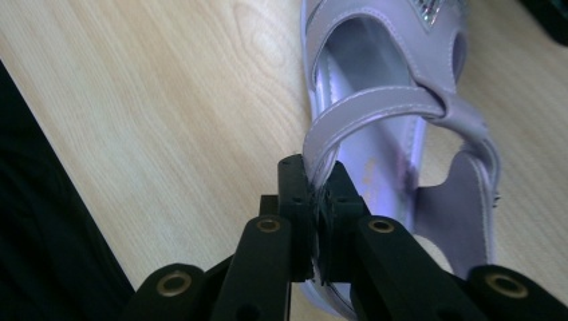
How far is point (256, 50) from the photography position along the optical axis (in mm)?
163

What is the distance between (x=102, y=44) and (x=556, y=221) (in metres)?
0.259

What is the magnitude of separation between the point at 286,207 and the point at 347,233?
18mm

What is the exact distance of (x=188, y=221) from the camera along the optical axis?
158mm

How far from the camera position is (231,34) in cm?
16.5

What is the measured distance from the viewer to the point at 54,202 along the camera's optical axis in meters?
0.218

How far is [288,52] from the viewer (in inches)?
6.33

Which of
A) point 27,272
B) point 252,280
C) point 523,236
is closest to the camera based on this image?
point 252,280

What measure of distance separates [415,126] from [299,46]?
0.075 meters

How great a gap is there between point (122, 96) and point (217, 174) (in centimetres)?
7.3

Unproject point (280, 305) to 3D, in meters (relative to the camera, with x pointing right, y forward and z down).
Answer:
(0.000, 0.049, 0.025)

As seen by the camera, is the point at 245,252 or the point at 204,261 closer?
the point at 245,252

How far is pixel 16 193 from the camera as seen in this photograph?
0.223 meters

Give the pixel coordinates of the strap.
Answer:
(375,109)

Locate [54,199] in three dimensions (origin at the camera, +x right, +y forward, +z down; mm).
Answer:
(-173, 218, 30)

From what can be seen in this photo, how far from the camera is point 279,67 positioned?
0.161 metres

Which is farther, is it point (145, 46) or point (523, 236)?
point (145, 46)

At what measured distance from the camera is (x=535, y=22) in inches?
5.84
